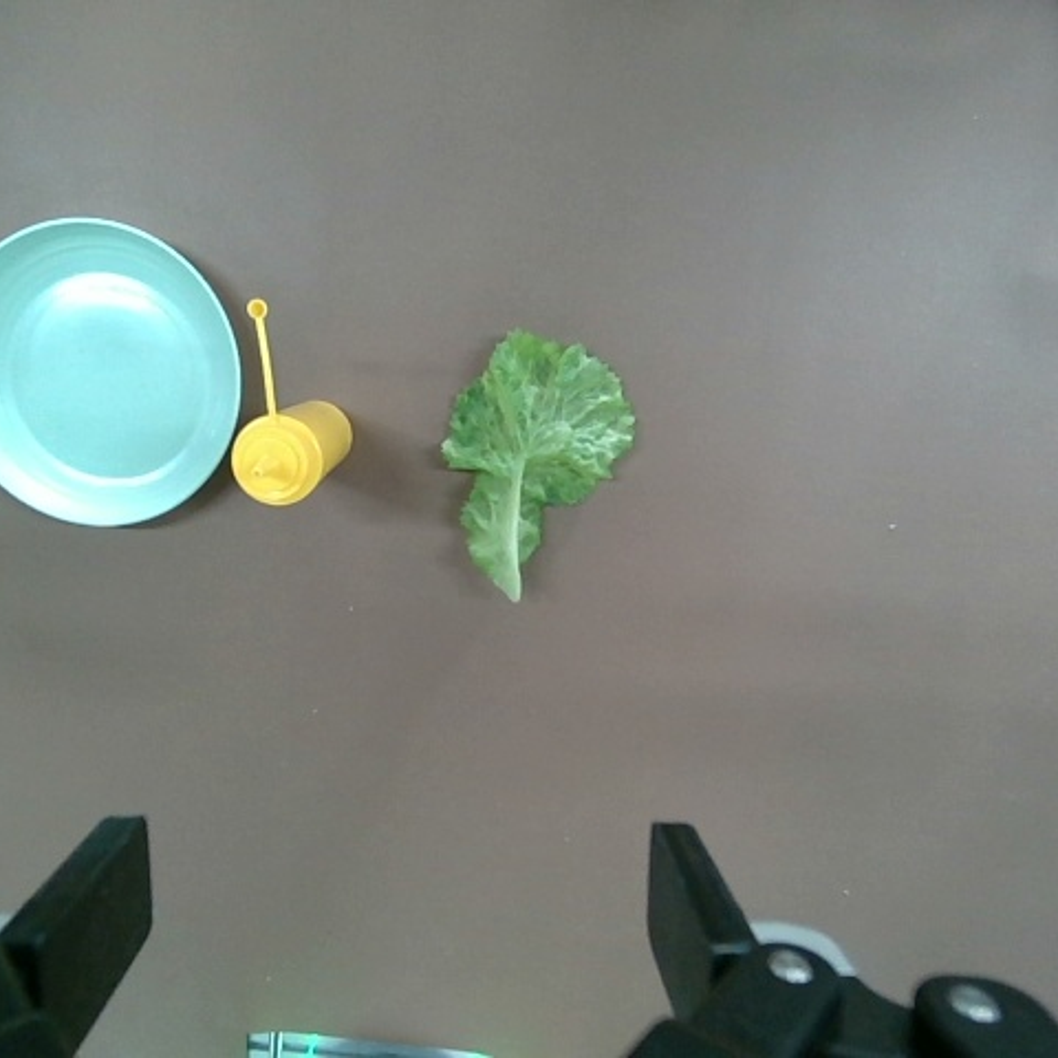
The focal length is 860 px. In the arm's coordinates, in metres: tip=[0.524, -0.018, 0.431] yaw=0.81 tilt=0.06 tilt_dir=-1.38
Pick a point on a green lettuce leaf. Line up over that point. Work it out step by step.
Green lettuce leaf: pixel (543, 424)
Going straight down, the gripper lands at: (464, 518)
Offset right in the picture ≈ 0.052 m
Offset up in the picture ≈ 0.062 m
Picture right, in the arm's axes = (cos(yaw), sin(yaw)) = (cos(0.81), sin(0.81)) = (0.689, 0.724)
Picture up, in the arm's axes = (-sin(yaw), cos(yaw)) = (-0.724, 0.689)
Move = offset right * picture right + offset up * picture up = 0.052 * (0.689, 0.724) + 0.062 * (-0.724, 0.689) = (-0.009, 0.080) m
Goal = tip + move = (0.524, -0.018) + (-0.009, 0.080) = (0.515, 0.062) m
Distance to move = sqrt((-0.009)^2 + 0.080^2) = 0.081 m
Lined up to begin with (within 0.02 m)? 0.081 >= 0.02, so no
